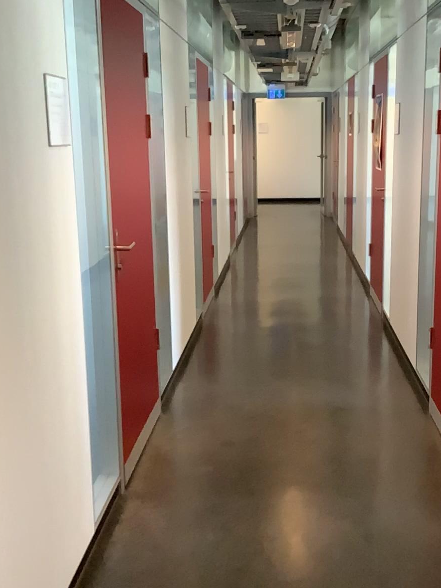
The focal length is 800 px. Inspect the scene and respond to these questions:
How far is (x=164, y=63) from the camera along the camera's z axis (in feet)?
15.7

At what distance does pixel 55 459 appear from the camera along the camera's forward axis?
2.49 meters

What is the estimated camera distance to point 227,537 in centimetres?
306

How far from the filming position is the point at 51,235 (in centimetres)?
248

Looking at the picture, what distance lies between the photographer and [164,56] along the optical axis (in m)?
4.79

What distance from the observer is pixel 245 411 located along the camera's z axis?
4.42 m

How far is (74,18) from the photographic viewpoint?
282 cm

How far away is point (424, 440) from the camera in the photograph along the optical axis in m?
3.92

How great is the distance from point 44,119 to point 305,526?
1.81 metres

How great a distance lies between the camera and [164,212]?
4.65 meters

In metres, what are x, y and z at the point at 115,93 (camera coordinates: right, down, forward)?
(-0.45, -0.87, 3.47)

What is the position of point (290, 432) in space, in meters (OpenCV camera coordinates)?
(0.36, 0.71, 4.09)

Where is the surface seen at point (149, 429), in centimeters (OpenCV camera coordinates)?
(-37, 70, 414)

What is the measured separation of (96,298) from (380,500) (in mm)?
1440
